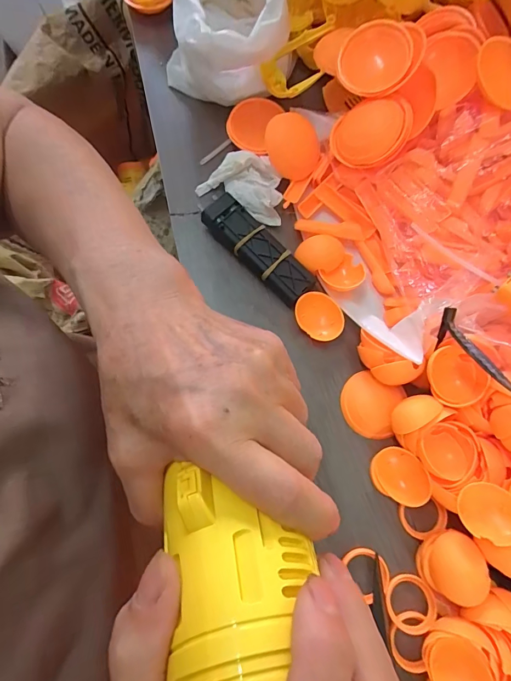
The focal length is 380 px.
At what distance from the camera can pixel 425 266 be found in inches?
12.10

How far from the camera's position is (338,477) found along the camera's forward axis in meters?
0.30

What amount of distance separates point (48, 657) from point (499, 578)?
286 millimetres

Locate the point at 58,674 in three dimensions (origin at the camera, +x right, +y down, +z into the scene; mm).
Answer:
(-77, 130, 148)

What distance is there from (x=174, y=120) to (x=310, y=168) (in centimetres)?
15.2

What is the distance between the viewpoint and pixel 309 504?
135 mm

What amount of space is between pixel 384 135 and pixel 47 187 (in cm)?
24.8

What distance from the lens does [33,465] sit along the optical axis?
160 mm

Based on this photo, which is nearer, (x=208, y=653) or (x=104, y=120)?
(x=208, y=653)

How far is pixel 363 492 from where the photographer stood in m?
0.30

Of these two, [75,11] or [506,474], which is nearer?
[506,474]

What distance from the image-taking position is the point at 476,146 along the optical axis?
11.83 inches

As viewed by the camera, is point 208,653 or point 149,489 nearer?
point 208,653

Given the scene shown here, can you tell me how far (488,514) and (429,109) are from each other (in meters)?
0.30

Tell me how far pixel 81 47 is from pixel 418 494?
2.480 ft

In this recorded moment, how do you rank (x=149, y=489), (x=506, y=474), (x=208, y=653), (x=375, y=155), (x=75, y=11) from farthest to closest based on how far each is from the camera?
1. (x=75, y=11)
2. (x=375, y=155)
3. (x=506, y=474)
4. (x=149, y=489)
5. (x=208, y=653)

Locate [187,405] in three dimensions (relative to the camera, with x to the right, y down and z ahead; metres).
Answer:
(-0.024, 0.023, 0.134)

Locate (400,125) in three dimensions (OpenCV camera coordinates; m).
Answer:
(0.113, -0.168, 0.297)

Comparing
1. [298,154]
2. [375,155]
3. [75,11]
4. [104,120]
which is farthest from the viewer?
[104,120]

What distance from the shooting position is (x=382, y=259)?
33.8cm

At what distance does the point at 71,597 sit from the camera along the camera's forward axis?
0.531 feet

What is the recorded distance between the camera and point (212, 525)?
134mm

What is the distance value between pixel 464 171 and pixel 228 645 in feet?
1.13
